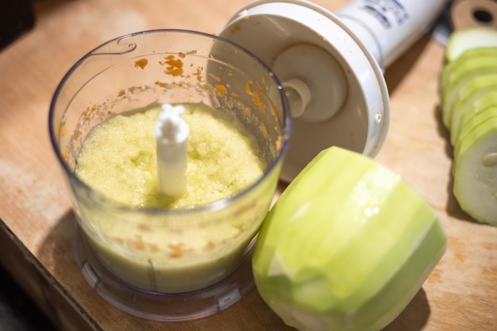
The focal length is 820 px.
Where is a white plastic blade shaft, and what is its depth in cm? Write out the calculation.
Pixel: (171, 150)
Edges: (171, 105), (171, 195)
Size in pixels = 195 - 105 = 90 px
True size: about 4.3 cm
Distance = focal length * true size / size in pixels = 820 * 4.3 / 90 = 39.2 cm
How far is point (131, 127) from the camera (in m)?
0.443
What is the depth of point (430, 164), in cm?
51.4
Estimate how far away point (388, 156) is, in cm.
51.5
